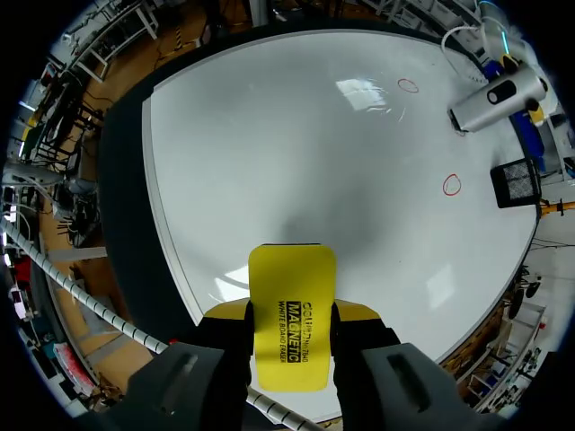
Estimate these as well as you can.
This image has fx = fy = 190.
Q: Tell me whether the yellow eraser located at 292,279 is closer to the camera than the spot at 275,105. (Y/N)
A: Y
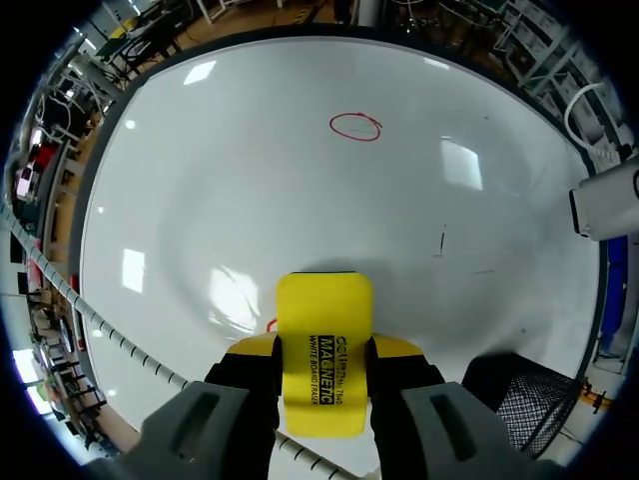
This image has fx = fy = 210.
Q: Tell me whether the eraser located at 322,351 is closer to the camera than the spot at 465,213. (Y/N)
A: Y
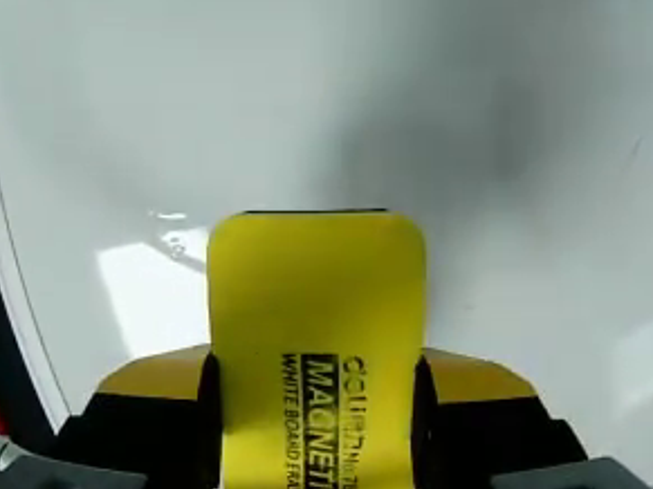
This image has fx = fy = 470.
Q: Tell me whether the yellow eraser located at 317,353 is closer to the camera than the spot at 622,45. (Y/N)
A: Y
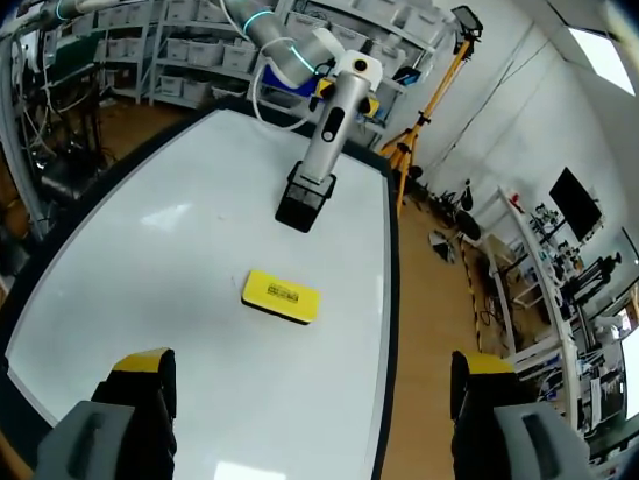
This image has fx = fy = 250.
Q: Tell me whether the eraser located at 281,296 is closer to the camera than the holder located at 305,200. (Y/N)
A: Y
